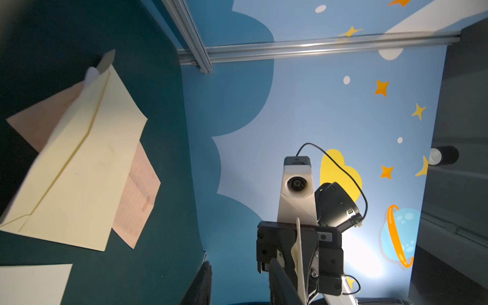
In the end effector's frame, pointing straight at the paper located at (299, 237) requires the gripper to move down.
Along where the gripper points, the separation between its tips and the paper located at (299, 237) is 67 mm.
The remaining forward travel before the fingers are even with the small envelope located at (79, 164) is 104 mm.
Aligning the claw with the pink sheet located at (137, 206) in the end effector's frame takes 173 mm to the left and 99 mm down.
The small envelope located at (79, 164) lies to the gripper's left.
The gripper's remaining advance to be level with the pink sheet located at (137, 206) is 164 mm.
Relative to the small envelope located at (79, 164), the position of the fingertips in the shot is lower.
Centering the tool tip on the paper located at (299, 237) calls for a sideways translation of 62 mm to the right.
